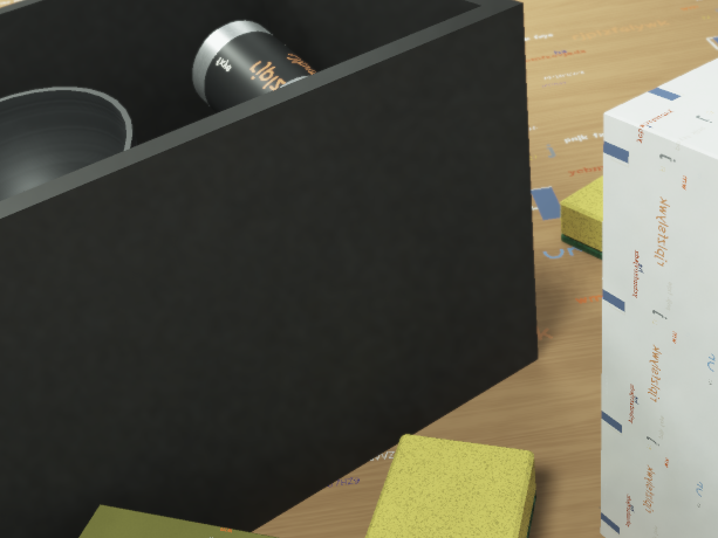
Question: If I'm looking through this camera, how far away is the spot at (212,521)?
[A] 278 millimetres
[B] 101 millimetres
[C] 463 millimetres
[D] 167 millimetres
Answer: [C] 463 millimetres

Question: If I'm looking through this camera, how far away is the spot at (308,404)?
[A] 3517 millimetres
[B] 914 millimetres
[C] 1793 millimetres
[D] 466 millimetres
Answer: [D] 466 millimetres

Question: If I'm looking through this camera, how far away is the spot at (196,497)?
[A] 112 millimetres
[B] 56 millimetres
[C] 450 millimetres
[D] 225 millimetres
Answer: [C] 450 millimetres

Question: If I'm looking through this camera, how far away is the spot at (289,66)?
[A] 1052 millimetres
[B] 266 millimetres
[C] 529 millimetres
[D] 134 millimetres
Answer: [C] 529 millimetres

